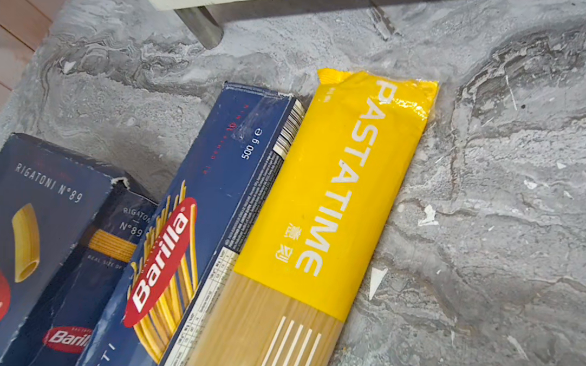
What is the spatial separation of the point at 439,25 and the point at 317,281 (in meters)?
0.20

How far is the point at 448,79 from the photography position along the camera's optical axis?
249 mm

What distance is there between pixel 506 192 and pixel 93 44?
1.676 feet

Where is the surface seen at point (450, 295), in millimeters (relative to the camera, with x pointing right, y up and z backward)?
(87, -58, -185)

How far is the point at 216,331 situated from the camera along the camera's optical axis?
0.716ft

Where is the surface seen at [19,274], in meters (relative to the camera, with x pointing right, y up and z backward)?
(-0.169, -0.056, -0.256)

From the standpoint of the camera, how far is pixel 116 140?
0.40 meters

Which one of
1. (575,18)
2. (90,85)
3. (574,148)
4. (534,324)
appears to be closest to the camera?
(534,324)

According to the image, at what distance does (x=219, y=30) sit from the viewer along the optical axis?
0.39 metres

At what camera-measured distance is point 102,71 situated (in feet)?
1.57

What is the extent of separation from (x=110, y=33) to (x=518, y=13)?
46.2 cm

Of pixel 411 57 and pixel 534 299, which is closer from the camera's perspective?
pixel 534 299

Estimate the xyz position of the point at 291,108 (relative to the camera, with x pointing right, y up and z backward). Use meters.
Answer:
(0.001, 0.047, -0.264)

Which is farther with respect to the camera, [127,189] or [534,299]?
[127,189]

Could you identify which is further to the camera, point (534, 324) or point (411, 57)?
point (411, 57)

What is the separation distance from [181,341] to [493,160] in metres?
0.22

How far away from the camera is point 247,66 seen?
1.175 feet

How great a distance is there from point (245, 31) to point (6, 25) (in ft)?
1.46

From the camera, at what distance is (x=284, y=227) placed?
22.5cm

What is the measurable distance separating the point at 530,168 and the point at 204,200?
0.663ft

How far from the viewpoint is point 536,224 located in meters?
0.18

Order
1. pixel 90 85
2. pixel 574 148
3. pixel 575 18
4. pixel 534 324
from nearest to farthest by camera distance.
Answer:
pixel 534 324
pixel 574 148
pixel 575 18
pixel 90 85

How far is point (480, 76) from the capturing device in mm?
238
